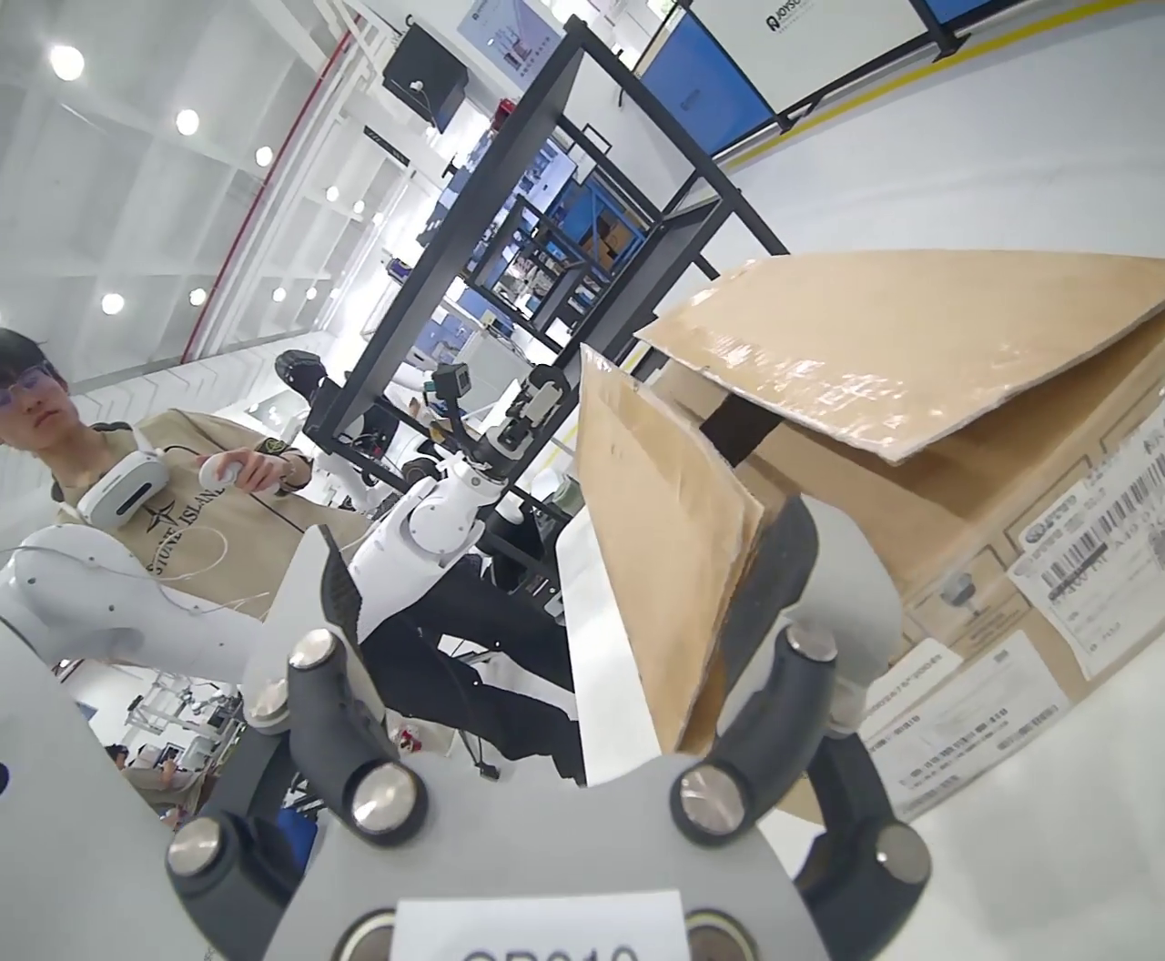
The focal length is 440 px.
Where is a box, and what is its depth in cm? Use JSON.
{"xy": [977, 405], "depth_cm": 11.4}
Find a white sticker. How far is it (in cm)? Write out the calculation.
Pixel: (608, 925)
Endpoints: (395, 925), (684, 925)
Size in the image = 684 - 395 = 289 px
Physical size ≈ 3.1 cm
Distance from the camera = focal length · physical size / size in the image = 440 · 3.1 / 289 = 4.7 cm
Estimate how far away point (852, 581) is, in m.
0.076
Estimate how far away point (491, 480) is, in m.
0.557
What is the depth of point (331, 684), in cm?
7.2
